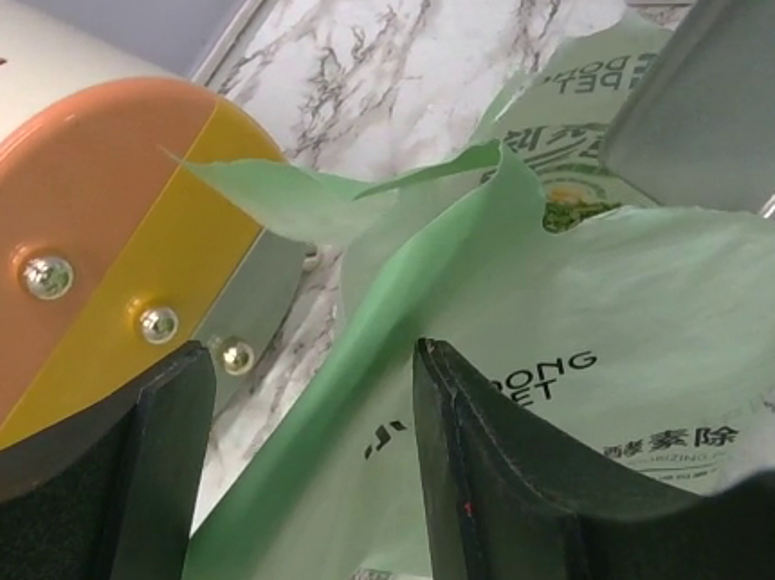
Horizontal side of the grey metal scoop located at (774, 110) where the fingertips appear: left
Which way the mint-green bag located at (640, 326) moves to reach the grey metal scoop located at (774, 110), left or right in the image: right.
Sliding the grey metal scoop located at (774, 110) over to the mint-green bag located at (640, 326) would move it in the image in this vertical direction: down.
